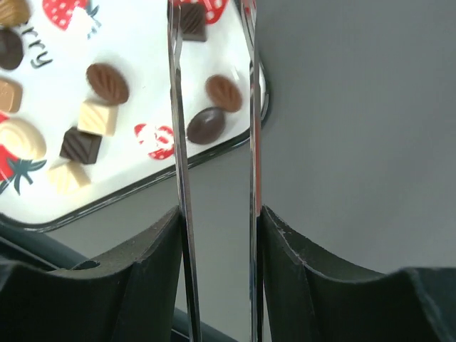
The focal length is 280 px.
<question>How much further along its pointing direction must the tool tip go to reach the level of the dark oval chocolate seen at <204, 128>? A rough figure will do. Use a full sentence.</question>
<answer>The forward distance from the fingertips along the gripper's axis to the dark oval chocolate seen at <204, 128> is 10 cm.</answer>
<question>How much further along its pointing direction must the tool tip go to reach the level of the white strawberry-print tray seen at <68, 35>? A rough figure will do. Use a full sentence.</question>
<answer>The forward distance from the fingertips along the gripper's axis to the white strawberry-print tray seen at <68, 35> is 15 cm.</answer>
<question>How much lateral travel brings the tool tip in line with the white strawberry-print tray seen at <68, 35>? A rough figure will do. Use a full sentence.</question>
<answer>Laterally, the white strawberry-print tray seen at <68, 35> lies away from the gripper tips by 12 cm to the left.</answer>
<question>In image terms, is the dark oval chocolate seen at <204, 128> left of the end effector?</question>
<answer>yes</answer>
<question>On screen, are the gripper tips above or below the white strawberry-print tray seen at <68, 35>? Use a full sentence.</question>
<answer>In the photo, the gripper tips are below the white strawberry-print tray seen at <68, 35>.</answer>
